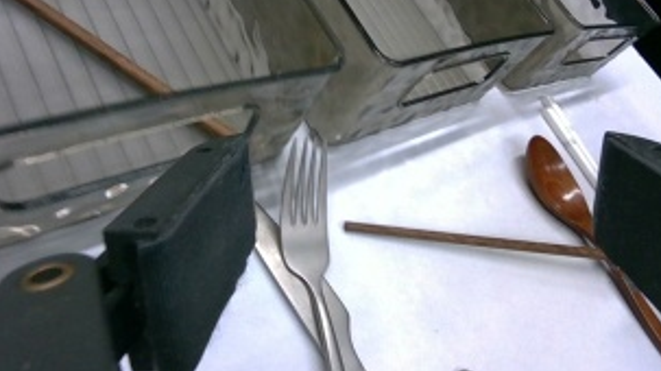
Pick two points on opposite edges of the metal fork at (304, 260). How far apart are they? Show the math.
Physical span ≈ 2.0 cm
Edge pixels: (287, 262), (328, 258)
Apparent span = sqrt((328 - 287)^2 + (262 - 258)^2) = 41 px
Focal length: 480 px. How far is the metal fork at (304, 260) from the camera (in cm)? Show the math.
Distance from the camera = focal length * physical span / apparent span = 480 * 2.0 / 41 = 23.4 cm
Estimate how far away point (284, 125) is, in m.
0.209
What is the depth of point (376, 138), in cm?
28.1
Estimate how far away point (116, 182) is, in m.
0.167
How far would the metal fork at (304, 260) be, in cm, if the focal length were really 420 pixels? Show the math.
Distance from the camera = focal length * physical span / apparent span = 420 * 2.0 / 41 = 20.5 cm
